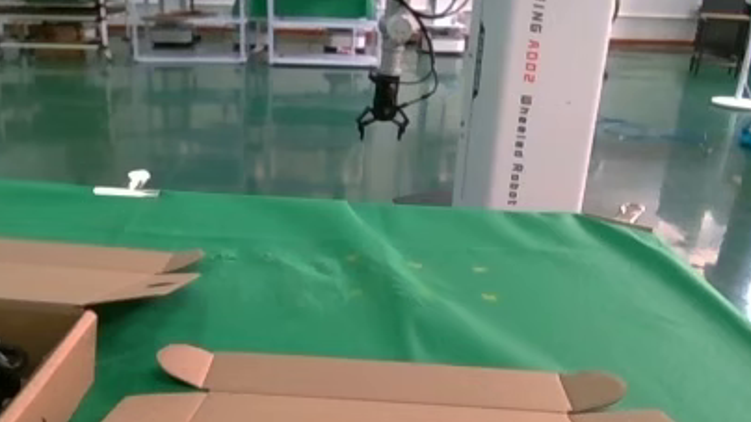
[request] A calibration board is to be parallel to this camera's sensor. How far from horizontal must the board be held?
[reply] about 69°
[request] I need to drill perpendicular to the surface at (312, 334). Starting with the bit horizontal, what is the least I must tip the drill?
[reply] about 90°
